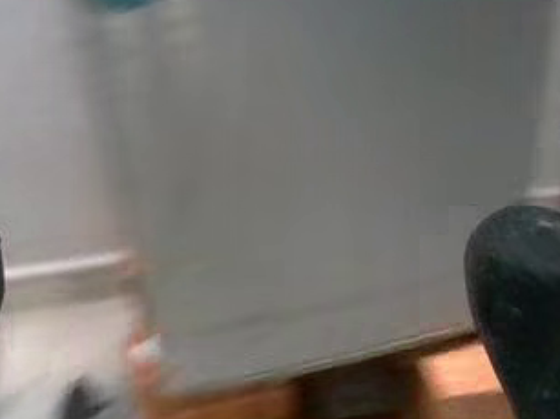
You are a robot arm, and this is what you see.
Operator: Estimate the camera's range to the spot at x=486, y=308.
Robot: about 4.0 inches
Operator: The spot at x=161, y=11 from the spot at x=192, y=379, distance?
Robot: about 16.6 inches
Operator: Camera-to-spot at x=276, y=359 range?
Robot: about 33.3 inches
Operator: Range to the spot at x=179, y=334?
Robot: about 31.5 inches
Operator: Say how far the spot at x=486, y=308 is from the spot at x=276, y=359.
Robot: about 30.0 inches
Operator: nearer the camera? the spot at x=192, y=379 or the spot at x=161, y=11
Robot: the spot at x=161, y=11
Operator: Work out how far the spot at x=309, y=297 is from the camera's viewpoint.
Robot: about 32.4 inches
